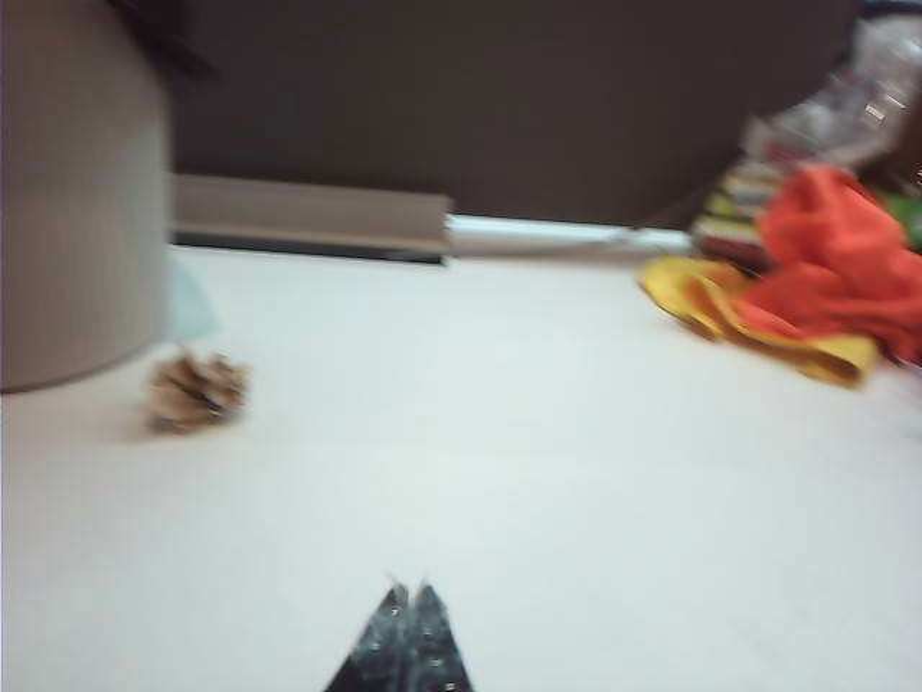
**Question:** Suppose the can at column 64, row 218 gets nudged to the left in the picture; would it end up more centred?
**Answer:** no

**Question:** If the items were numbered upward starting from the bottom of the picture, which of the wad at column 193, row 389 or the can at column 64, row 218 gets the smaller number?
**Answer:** the wad

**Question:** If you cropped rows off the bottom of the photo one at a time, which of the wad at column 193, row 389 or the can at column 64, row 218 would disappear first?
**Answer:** the wad

